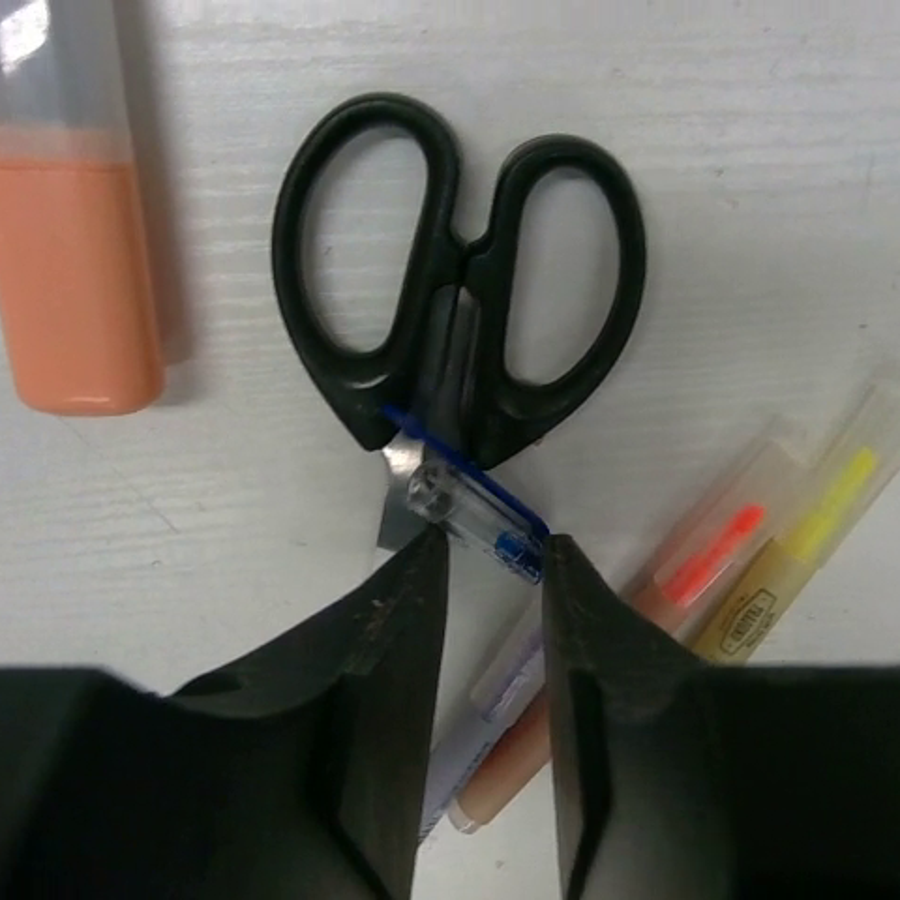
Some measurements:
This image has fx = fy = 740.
Question: By how much should the gripper move forward to bring its tips level with the orange marker near x=68, y=246?
Answer: roughly 1.5 centimeters

Question: Which side of the fingers is the blue clip near x=473, y=512 on, and how far over?
Answer: 0.4 centimeters to the left

Question: Align with the orange marker near x=68, y=246: left or right?
Answer: left

